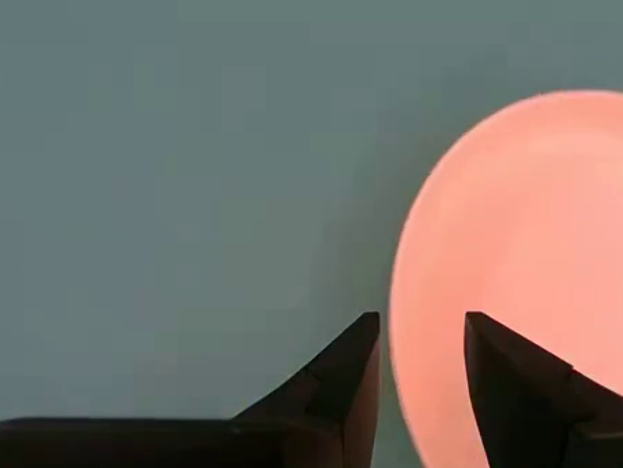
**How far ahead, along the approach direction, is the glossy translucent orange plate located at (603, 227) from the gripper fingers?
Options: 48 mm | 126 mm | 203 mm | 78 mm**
78 mm

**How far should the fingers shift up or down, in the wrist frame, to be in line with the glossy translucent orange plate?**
Up: 3 mm

